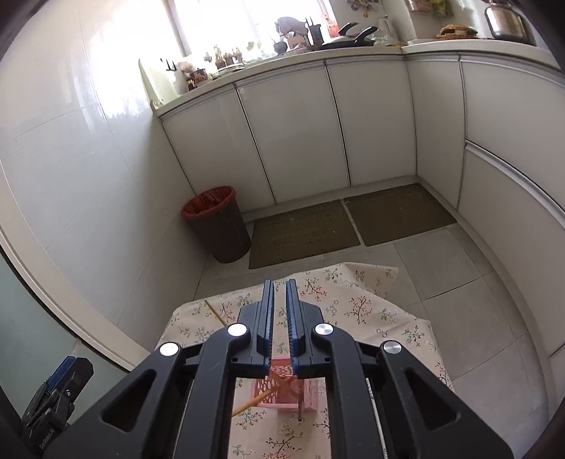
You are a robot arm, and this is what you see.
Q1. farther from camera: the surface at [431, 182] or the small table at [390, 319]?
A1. the surface at [431, 182]

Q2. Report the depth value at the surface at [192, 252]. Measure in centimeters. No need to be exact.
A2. 98 centimetres

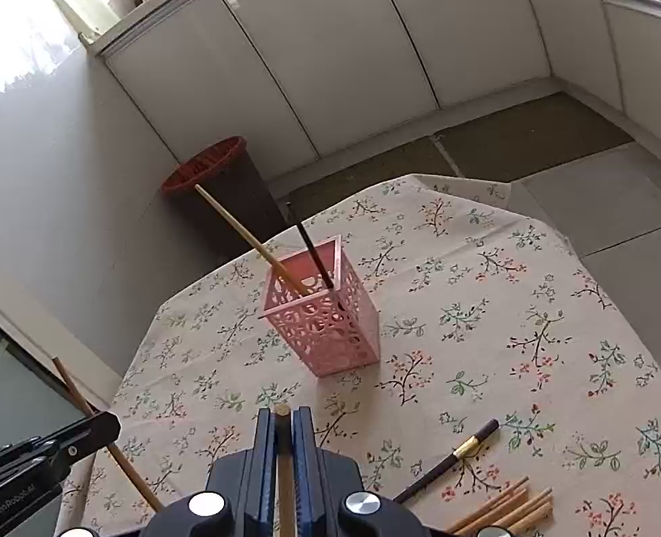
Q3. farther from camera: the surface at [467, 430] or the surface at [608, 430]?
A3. the surface at [467, 430]

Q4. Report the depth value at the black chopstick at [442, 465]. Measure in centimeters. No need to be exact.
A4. 28 centimetres

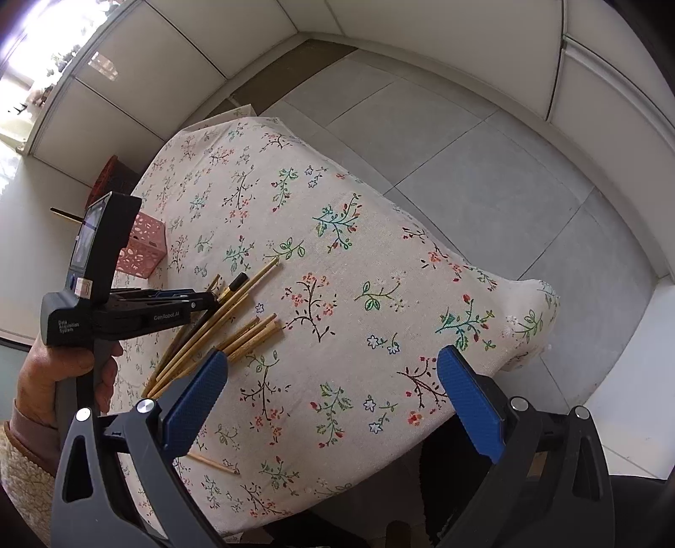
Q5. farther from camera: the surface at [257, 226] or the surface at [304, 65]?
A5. the surface at [304, 65]

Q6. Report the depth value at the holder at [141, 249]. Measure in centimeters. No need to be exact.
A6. 29 centimetres

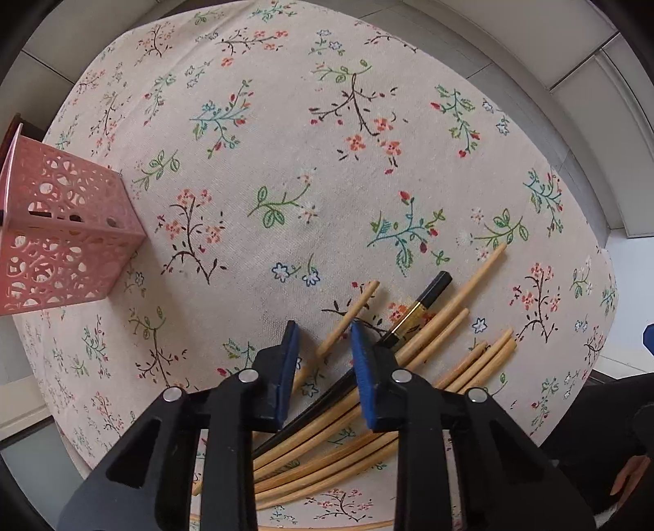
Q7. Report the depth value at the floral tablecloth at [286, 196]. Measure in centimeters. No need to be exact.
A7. 12 centimetres

